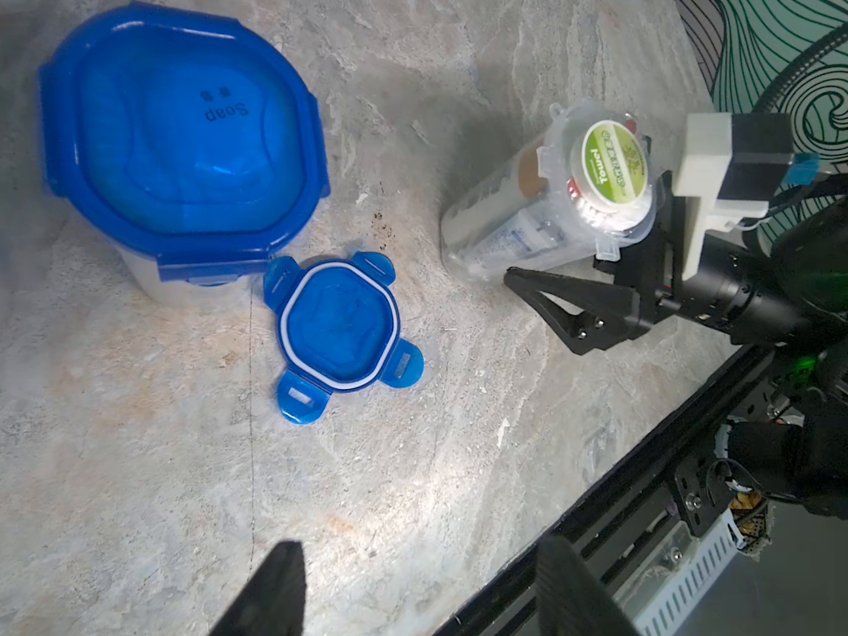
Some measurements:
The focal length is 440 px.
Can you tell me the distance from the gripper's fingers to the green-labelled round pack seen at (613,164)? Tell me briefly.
It's 212 millimetres.
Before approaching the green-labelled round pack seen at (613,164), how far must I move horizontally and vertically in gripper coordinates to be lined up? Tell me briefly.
Shift 104 millimetres to the right and 44 millimetres up.
